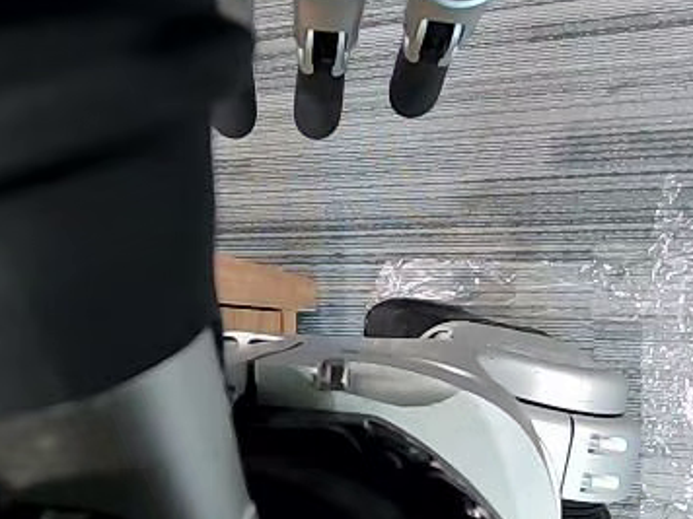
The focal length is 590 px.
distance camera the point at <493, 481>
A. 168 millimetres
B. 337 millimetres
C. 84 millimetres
A
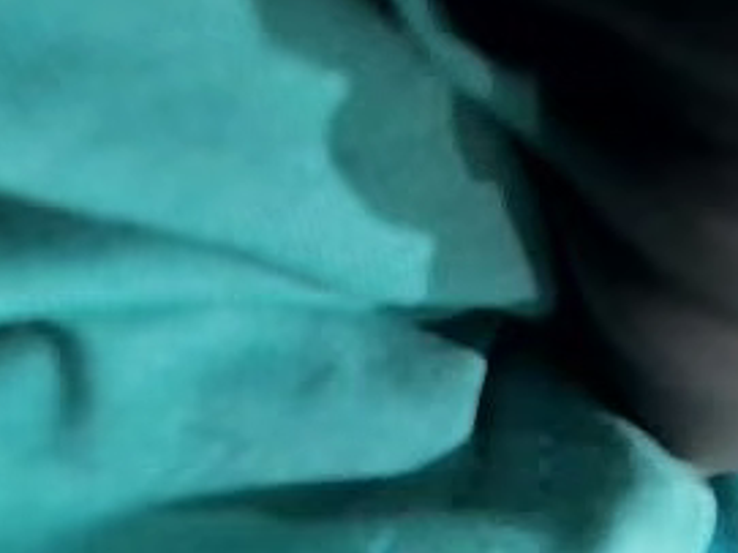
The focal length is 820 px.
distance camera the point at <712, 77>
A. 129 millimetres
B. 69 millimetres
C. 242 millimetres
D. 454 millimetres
B
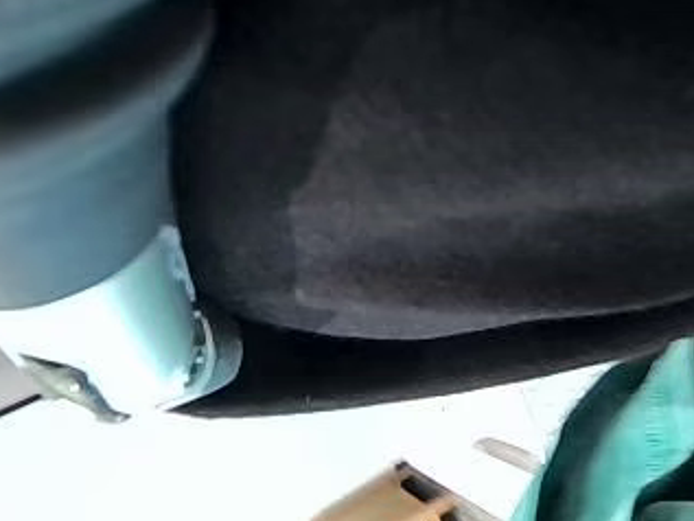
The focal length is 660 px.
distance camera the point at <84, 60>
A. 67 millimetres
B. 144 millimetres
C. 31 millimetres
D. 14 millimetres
A
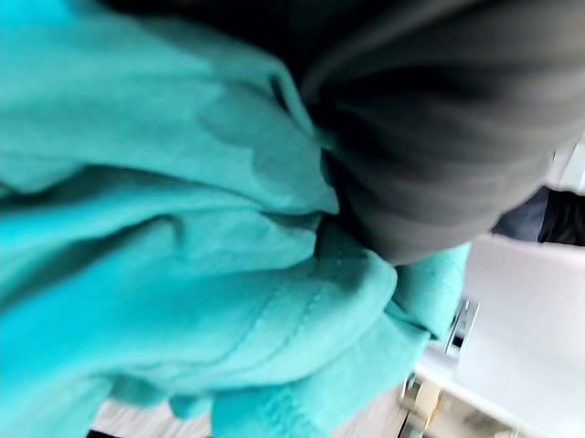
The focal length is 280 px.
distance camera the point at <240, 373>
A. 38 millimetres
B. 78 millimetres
B
